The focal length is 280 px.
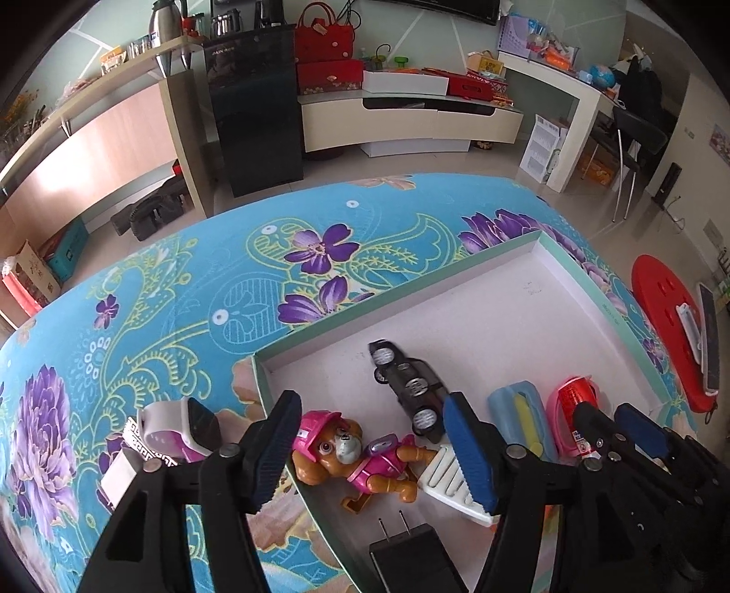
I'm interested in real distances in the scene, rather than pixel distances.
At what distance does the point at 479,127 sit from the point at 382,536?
1.718 m

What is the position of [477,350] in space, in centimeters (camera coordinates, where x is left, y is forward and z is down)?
(-8.2, 20.2, 2.2)

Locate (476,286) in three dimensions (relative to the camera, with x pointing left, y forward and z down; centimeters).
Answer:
(-9.4, 23.4, -3.1)

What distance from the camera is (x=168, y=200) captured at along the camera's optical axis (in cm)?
74.3

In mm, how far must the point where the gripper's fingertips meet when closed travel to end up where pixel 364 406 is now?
54

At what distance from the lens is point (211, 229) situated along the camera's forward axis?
0.860 ft

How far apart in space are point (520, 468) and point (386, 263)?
0.675 ft

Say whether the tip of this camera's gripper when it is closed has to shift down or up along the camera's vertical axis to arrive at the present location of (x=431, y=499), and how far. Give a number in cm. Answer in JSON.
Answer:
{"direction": "down", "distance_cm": 7.6}

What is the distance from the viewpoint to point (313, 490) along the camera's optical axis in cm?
13.8

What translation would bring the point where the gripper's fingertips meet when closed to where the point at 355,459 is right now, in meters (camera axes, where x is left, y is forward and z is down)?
(0.007, 0.005, 0.038)

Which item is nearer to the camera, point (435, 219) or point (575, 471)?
point (575, 471)

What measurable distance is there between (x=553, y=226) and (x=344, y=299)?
0.297 metres

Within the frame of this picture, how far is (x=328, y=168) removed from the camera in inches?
45.85

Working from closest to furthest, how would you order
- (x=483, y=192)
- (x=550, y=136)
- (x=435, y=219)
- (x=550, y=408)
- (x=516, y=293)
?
(x=550, y=408) → (x=516, y=293) → (x=435, y=219) → (x=483, y=192) → (x=550, y=136)

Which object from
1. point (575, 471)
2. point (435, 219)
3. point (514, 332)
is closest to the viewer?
point (575, 471)

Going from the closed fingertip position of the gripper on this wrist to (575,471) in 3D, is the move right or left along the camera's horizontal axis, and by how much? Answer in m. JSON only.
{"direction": "right", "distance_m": 0.066}

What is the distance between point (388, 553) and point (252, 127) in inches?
47.51

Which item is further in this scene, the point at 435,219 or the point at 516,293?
the point at 435,219

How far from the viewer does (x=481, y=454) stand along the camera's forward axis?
0.074m

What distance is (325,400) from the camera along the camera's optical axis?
7.13 inches

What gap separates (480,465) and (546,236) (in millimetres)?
262

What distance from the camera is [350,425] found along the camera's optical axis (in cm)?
15.6

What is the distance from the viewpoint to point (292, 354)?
7.39 inches

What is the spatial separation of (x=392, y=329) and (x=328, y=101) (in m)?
1.115

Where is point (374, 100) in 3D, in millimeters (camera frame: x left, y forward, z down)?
(-19, 935, -957)

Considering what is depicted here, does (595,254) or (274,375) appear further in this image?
(595,254)

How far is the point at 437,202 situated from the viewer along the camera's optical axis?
29.5cm
